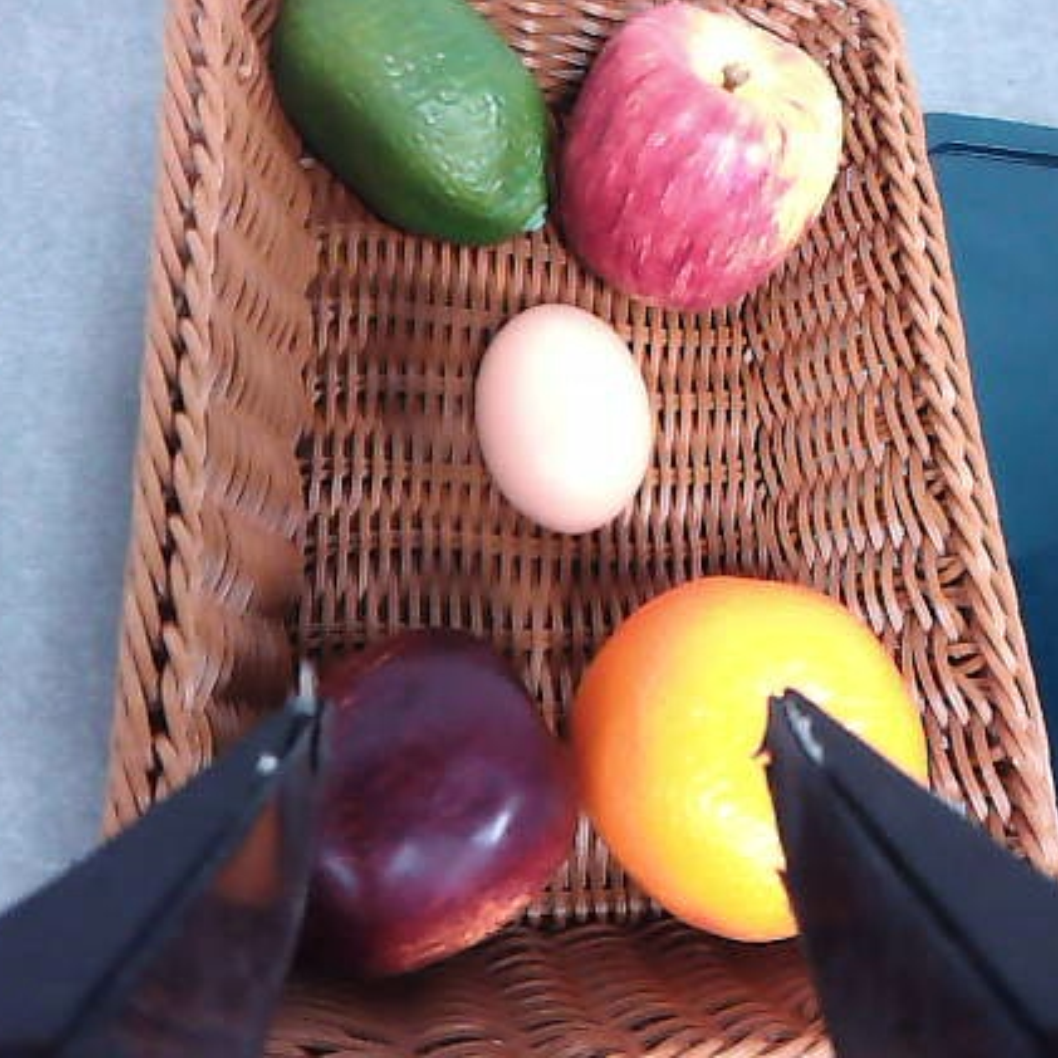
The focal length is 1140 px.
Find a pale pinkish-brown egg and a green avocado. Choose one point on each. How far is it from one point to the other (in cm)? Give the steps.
Pale pinkish-brown egg: at (564, 415), depth ≈ 27.5 cm
Green avocado: at (413, 89), depth ≈ 28.0 cm
Difference across the image ≈ 8.8 cm
Depth difference = 28.0 - 27.5 = 0.5 cm
Total distance = √(difference across the image² + depth difference²) = √(8.8² + 0.5²) = 8.8 cm
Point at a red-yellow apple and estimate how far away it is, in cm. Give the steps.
Location: (694, 147)
Edges: (629, 292), (760, 29)
Size in the image = √((760 - 629)² + (292 - 29)²) = 294 px
Actual size ≈ 7.6 cm
Distance = focal length · actual size / size in the image = 1140 · 7.6 / 294 = 29.5 cm
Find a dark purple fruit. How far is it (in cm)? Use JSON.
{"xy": [438, 802], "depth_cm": 21.4}
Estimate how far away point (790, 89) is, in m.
0.289
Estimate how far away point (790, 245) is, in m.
0.300
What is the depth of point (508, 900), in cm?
22.2
